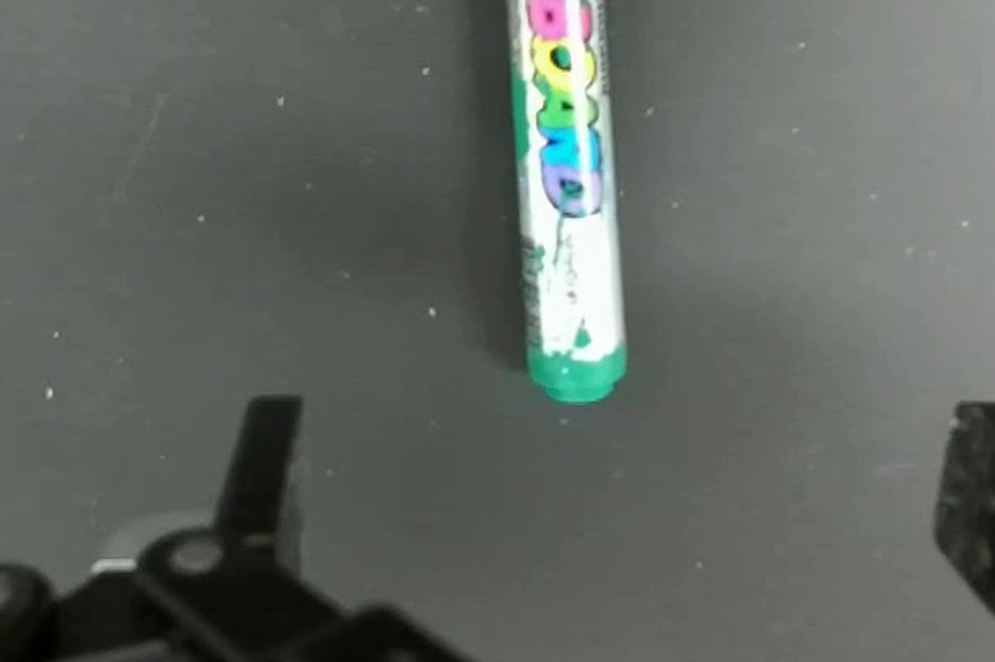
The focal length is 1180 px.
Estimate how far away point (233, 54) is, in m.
0.232
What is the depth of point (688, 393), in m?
0.258
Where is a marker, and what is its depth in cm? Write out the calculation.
Location: (564, 104)
Opposite edges: (513, 82), (607, 75)
Apparent span = sqrt((607 - 513)**2 + (82 - 75)**2) = 94 px
Physical span ~ 1.7 cm
Depth = focal length * physical span / apparent span = 1180 * 1.7 / 94 = 21.3 cm
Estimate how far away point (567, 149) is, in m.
0.218
